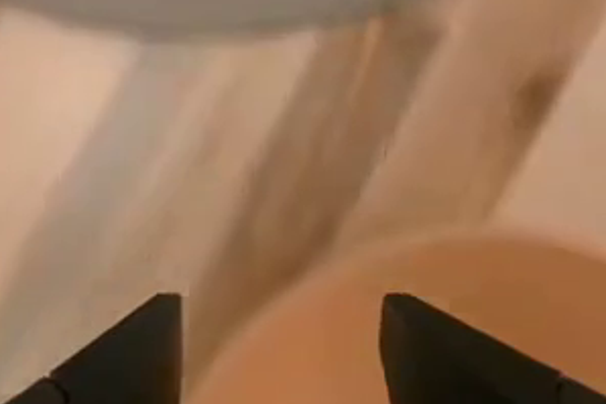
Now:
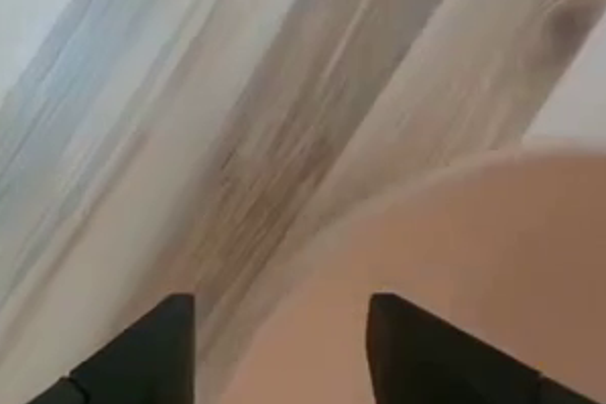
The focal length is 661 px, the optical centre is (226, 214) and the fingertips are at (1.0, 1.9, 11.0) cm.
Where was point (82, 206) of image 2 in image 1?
[123, 280]
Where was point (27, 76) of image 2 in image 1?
[68, 176]
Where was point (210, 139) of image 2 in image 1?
[227, 216]
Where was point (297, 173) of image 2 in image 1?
[307, 239]
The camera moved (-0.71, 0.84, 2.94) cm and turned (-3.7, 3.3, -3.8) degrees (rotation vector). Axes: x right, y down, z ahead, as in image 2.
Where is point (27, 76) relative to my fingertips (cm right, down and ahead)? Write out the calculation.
In image 1: (68, 176)
Lens distortion: small
Without the rotation = (68, 176) rotated by (3.7, -3.3, 3.8) degrees = (30, 120)
Parallax in y = 120 − 76 = 44 px
Pixels from centre = 120 − 214 = -94 px
Depth = (focal length × move down − pixels from centre × move ahead) ÷ parallax = (661 × 0.84 − (-94) × 2.94) ÷ 44 = (555.24 − (-276.36)) ÷ 44 = 831.6 ÷ 44 = 18.9 cm
Right of the camera = (x − centre x) × depth ÷ focal length = (27 − 226) × 18.9 ÷ 661 = -5.7 cm
Down from the camera = (y − centre y) × depth ÷ focal length = (76 − 214) × 18.9 ÷ 661 = -3.9 cm
From the fingertips = (right, down, depth) − fingertips = (-5.7, -3.9, 18.9) − (1.0, 1.9, 11.0) = (-6.7, -5.8, 7.9) cm
Between the fingers? no
